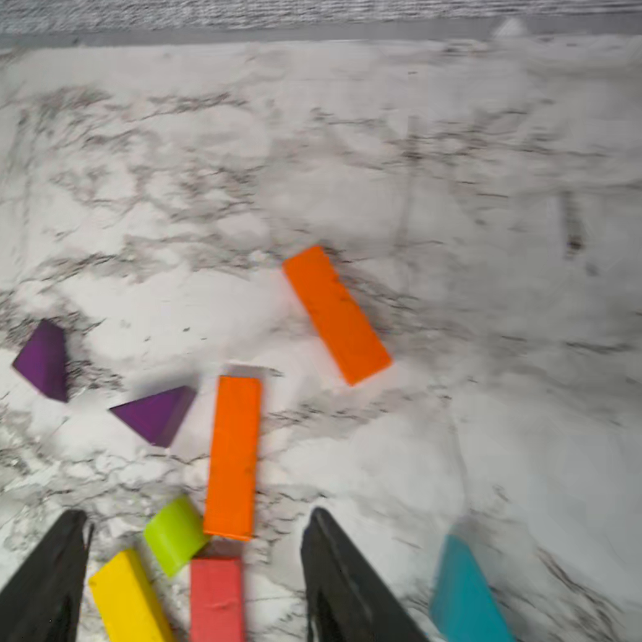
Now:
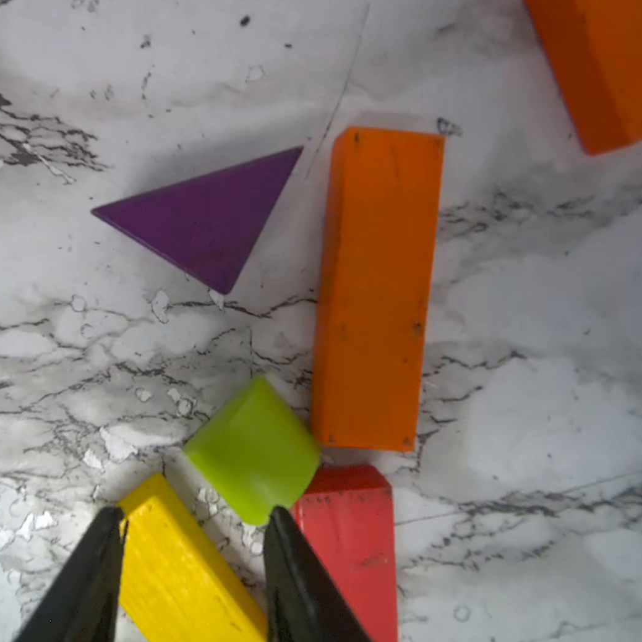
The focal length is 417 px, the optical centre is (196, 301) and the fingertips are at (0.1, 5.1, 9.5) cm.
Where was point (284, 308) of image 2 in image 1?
[199, 460]
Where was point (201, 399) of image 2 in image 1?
[156, 506]
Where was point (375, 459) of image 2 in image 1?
[244, 552]
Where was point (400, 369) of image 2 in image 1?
[241, 492]
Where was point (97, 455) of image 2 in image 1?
[105, 534]
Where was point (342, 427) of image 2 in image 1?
[213, 522]
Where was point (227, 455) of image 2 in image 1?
[158, 534]
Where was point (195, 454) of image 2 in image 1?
[144, 530]
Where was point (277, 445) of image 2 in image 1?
[178, 527]
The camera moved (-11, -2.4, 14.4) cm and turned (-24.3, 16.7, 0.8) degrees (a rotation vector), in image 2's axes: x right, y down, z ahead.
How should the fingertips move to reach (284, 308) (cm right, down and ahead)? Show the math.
Same point in image 1: (199, 460)
Lens distortion: small
Without the rotation = (199, 460) rotated by (24.3, -16.7, -0.8) degrees = (77, 278)
Shift in x = 77 − 284 = -207 px
Pixels from centre = 77 − 196 = -119 px
Depth = (focal length × move right − pixels from centre × move ahead) / shift = (417 × (-11) − (-119) × 14.4) / (-207) = (-4587 − (-1713.6)) / (-207) = -2873.4 / (-207) = 13.9 cm
Right of the camera = (x − centre x) × depth / focal length = (284 − 196) × 13.9 / 417 = 2.9 cm
Down from the camera = (y − centre y) × depth / focal length = (308 − 301) × 13.9 / 417 = 0.2 cm
From the fingertips = (right, down, depth) − fingertips = (2.9, 0.2, 13.9) − (0.1, 5.1, 9.5) = (2.8, -4.9, 4.4) cm
Between the fingers? no
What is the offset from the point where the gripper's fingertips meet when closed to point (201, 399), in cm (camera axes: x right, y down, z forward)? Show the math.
Same point in image 1: (156, 506)
Lens distortion: small
Without the rotation = (156, 506) rotated by (24.3, -16.7, -0.8) degrees = (38, 322)
Shift in x = 38 − 201 = -163 px
Pixels from centre = 38 − 196 = -158 px
Depth = (focal length × move right − pixels from centre × move ahead) / shift = (417 × (-11) − (-158) × 14.4) / (-163) = (-4587 − (-2275.2)) / (-163) = -2311.8 / (-163) = 14.2 cm
Right of the camera ≈ 0.2 cm
Down from the camera ≈ 3.1 cm
From the fingertips = (right, down, depth) − fingertips = (0.2, 3.1, 14.2) − (0.1, 5.1, 9.5) = (0.1, -2.0, 4.7) cm
Between the fingers? no
